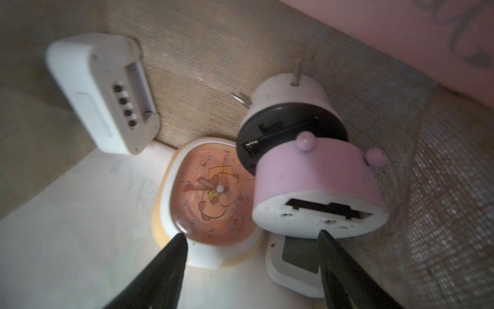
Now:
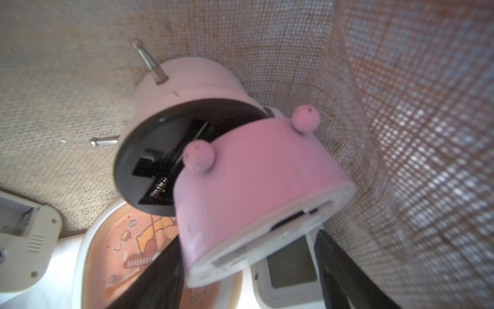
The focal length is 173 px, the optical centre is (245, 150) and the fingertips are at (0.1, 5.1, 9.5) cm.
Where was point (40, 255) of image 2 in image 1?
[145, 140]
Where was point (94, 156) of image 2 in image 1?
[207, 100]
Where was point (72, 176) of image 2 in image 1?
[186, 105]
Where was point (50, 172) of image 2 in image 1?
[179, 94]
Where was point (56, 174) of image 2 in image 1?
[180, 98]
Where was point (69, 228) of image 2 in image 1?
[159, 136]
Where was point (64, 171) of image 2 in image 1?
[185, 99]
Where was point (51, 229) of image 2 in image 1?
[152, 131]
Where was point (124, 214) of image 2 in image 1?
[207, 149]
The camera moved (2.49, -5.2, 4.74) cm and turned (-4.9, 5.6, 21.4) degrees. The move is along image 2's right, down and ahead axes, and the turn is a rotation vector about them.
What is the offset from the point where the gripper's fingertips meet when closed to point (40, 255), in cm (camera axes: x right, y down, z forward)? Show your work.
Same point in image 1: (145, 140)
Lens distortion: small, but non-square pixels can throw off triangulation
Depth ≈ 12.2 cm
Right of the camera ≈ -14.5 cm
Down from the camera ≈ 6.9 cm
Offset = (right, down, depth) − fingertips = (-14.5, 6.9, 12.2) − (0.1, 5.1, 9.5) = (-14.6, 1.8, 2.7) cm
Would the fingertips close on that exact spot? no
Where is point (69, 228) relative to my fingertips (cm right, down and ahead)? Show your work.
Same point in image 1: (159, 136)
Lens distortion: small, but non-square pixels can throw off triangulation
Depth ≈ 15.1 cm
Right of the camera ≈ -15.4 cm
Down from the camera ≈ 6.3 cm
Offset = (right, down, depth) − fingertips = (-15.4, 6.3, 15.1) − (0.1, 5.1, 9.5) = (-15.5, 1.2, 5.6) cm
Would the fingertips close on that exact spot? no
